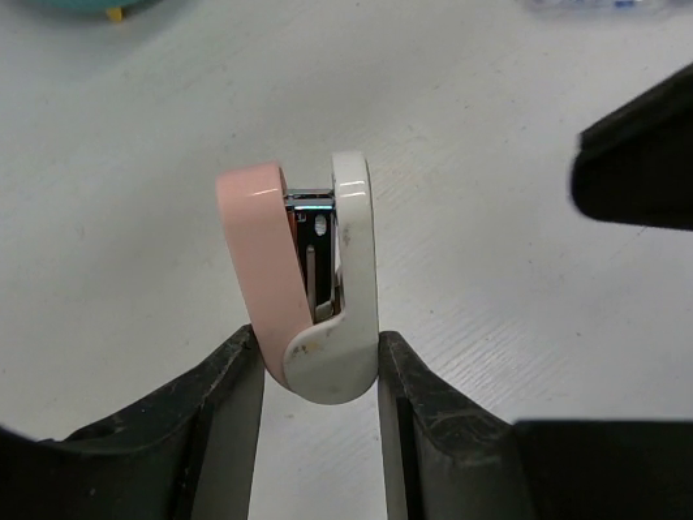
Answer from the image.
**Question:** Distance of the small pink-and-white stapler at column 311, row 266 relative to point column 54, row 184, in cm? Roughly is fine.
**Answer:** 22cm

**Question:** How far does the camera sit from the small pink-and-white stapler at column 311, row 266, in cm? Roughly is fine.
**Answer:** 13cm

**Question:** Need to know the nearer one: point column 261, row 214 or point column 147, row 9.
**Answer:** point column 261, row 214

